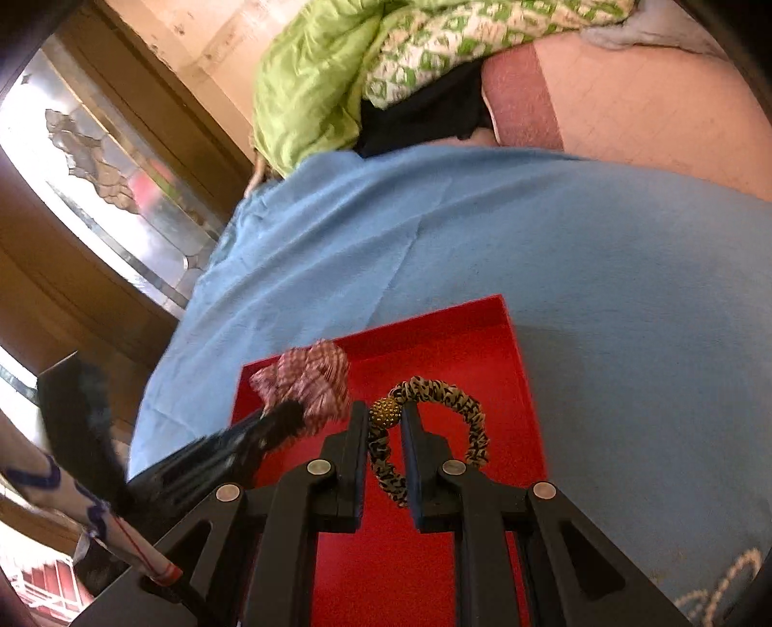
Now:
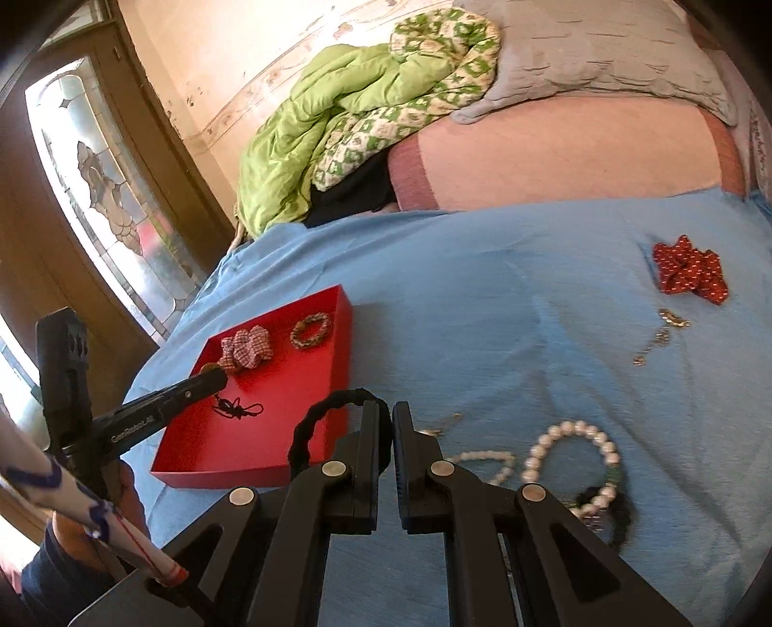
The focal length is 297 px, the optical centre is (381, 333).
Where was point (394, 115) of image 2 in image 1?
[502, 14]
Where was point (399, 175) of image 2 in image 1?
[504, 95]
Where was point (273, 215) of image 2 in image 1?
[309, 143]
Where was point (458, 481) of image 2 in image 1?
on the gripper
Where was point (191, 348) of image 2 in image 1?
[219, 352]
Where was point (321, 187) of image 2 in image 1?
[380, 103]
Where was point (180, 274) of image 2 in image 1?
[189, 224]
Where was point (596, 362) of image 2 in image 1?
out of view
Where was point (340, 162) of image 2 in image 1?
[413, 68]
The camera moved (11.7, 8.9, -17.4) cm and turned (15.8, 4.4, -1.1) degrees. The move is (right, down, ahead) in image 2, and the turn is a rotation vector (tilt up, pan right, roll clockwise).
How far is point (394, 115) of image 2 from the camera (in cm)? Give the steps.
Same point in image 1: (502, 14)
Lens distortion: too large to triangulate
Depth ≈ 46.9 cm
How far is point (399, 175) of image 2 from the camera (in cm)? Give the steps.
Same point in image 1: (504, 95)
Lens distortion: too large to triangulate
Depth ≈ 56.2 cm
